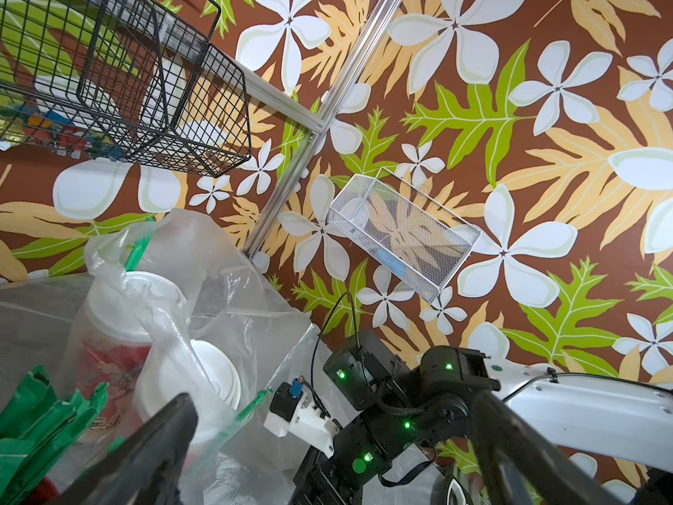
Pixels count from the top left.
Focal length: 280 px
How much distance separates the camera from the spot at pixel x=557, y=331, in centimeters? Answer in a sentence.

In camera coordinates, the spot at pixel x=557, y=331 has a depth of 54.8 centimeters.

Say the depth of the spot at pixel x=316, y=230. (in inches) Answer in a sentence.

From where the picture was taken, the spot at pixel x=316, y=230 is about 30.2 inches away.

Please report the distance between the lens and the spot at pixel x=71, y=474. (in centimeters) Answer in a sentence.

Seen from the camera, the spot at pixel x=71, y=474 lies at a depth of 29.4 centimeters.

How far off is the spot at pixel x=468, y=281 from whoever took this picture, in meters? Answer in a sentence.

Relative to the camera, the spot at pixel x=468, y=281 sits at a depth of 0.608 meters.

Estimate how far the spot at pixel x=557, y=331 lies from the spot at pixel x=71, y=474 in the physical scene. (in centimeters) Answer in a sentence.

The 3D distance between the spot at pixel x=71, y=474 and the spot at pixel x=557, y=331 comes to 74.9 centimeters.

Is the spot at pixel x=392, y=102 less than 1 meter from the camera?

yes

